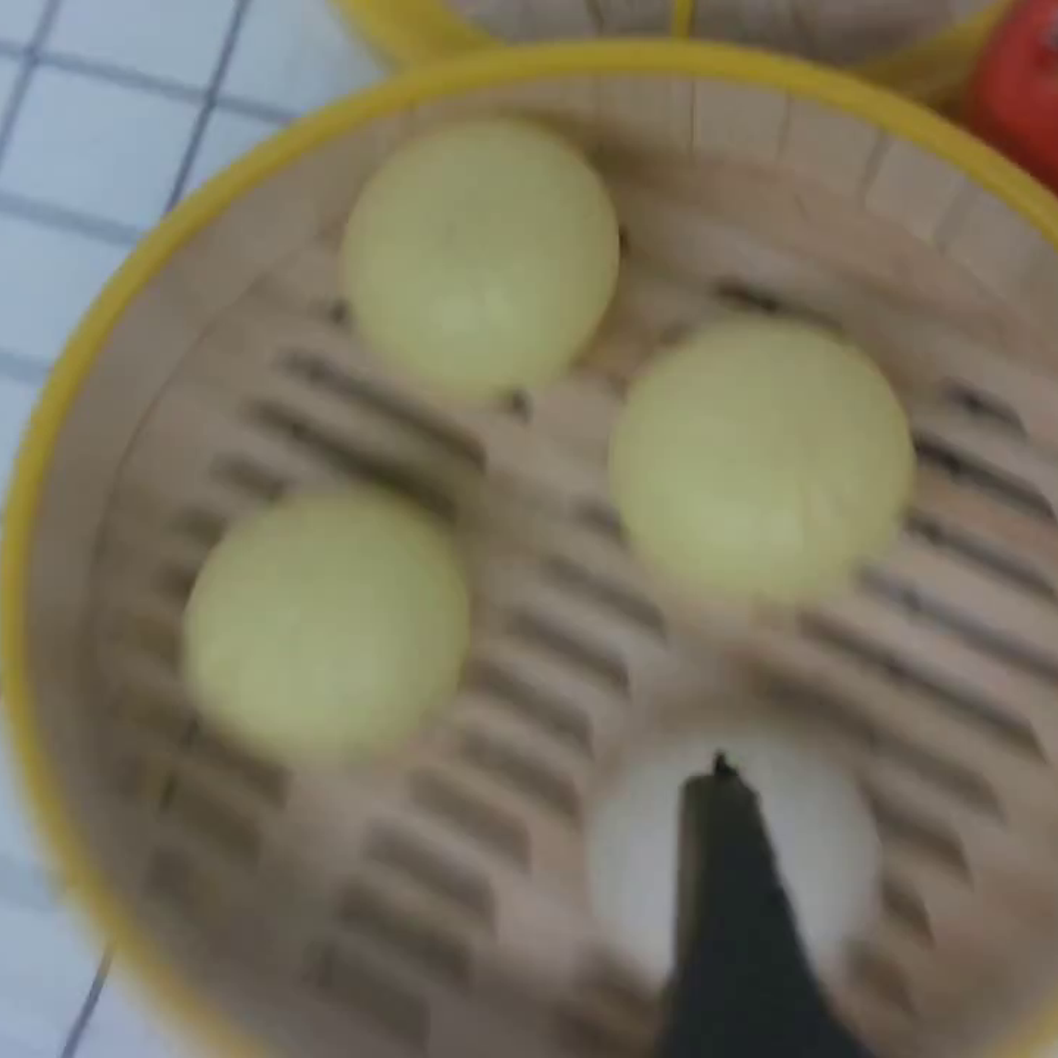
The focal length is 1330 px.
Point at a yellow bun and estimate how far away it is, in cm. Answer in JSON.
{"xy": [481, 247], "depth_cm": 25.7}
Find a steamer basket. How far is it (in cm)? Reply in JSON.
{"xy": [337, 908], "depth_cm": 27.4}
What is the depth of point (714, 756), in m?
0.255
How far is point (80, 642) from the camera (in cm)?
27.6
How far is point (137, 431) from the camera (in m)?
0.291
